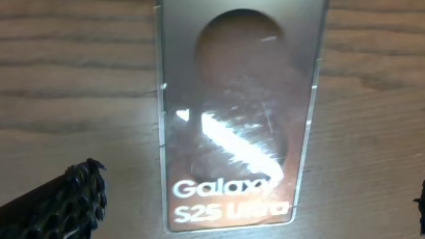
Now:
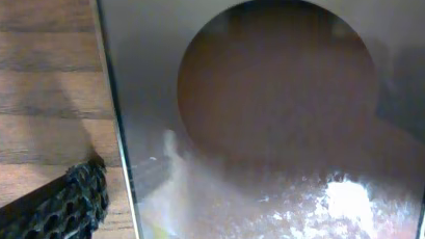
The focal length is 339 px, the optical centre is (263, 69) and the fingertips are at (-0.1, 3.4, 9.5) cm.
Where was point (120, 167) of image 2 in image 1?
[155, 97]
